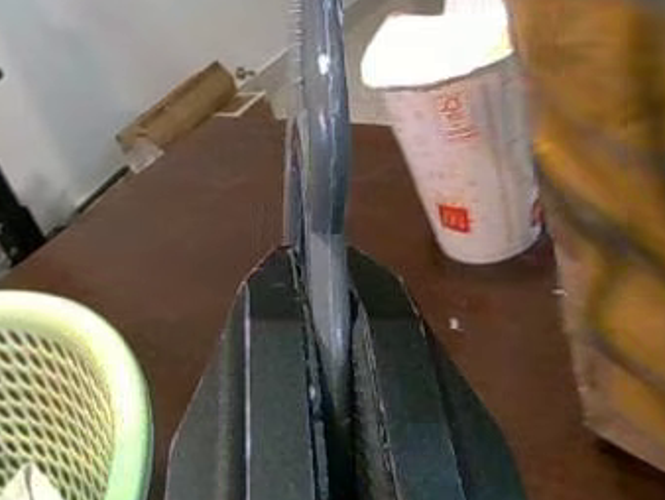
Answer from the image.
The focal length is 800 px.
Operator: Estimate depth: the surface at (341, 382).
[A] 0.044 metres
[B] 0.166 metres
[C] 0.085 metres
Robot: C
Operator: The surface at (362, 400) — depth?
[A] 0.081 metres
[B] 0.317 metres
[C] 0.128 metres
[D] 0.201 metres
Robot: A
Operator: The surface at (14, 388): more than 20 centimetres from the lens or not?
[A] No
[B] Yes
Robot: B
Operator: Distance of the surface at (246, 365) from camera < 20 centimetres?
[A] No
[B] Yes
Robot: B
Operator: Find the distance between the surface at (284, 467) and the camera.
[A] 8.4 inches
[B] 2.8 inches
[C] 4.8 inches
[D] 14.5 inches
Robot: B
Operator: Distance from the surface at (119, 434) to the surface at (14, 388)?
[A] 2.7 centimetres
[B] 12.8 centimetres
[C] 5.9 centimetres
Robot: B
